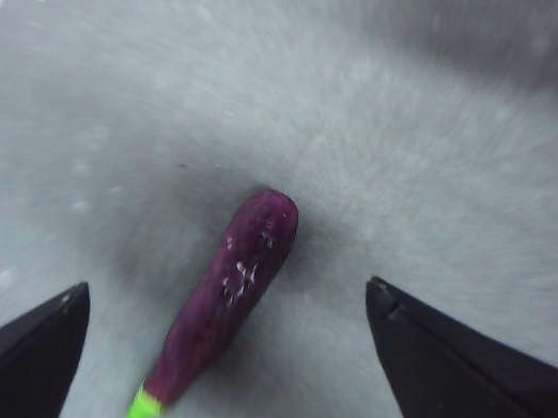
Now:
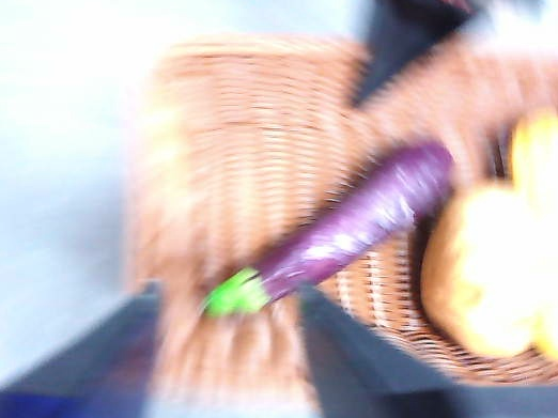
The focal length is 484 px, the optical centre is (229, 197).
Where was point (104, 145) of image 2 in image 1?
out of view
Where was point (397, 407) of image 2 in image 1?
on the gripper
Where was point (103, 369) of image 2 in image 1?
on the gripper
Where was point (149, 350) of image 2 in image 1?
on the gripper
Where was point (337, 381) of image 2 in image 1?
on the gripper
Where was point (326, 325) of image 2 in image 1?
on the gripper
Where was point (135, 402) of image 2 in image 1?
on the gripper
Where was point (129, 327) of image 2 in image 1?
on the gripper
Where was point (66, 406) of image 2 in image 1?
on the gripper
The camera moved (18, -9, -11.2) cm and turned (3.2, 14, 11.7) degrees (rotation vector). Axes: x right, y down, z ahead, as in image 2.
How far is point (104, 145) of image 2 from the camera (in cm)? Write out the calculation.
In image 1: out of view, so can't triangulate
Depth ~ 34.4 cm
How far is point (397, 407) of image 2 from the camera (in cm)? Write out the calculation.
In image 1: it moves with the camera, so can't triangulate
Depth ~ 5.7 cm
